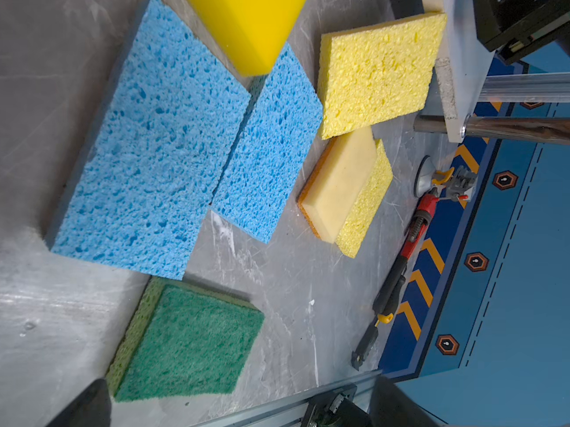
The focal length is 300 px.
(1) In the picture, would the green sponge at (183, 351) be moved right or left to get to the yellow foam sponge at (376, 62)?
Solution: right
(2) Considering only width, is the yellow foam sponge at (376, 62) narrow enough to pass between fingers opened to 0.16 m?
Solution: yes
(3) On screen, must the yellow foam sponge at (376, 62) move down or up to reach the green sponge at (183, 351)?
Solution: down
